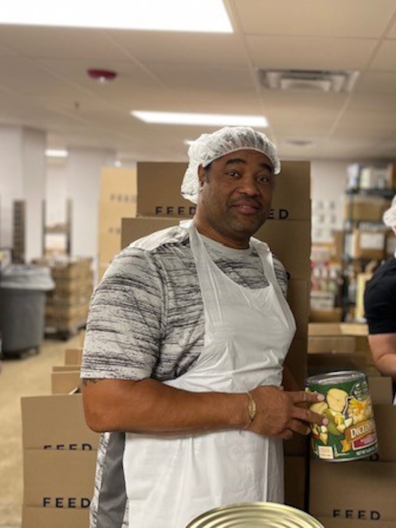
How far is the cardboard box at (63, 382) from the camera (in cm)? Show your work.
Edges: (50, 382), (80, 382)
Actual size ≈ 10.7 cm
Size in pixels = 80 − 50 = 30 px
Focal length ≈ 590 px
Depth = focal length × actual size ÷ size in pixels = 590 × 10.7 ÷ 30 = 210.4 cm
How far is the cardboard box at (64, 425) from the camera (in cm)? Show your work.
Edges: (21, 436), (99, 436)
Actual size ≈ 24.8 cm
Size in pixels = 99 − 21 = 78 px
Depth = focal length × actual size ÷ size in pixels = 590 × 24.8 ÷ 78 = 187.6 cm
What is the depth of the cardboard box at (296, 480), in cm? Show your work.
Edges: (295, 456), (295, 507)
Actual size ≈ 16.1 cm
Size in pixels = 507 − 456 = 51 px
Depth = focal length × actual size ÷ size in pixels = 590 × 16.1 ÷ 51 = 186.3 cm
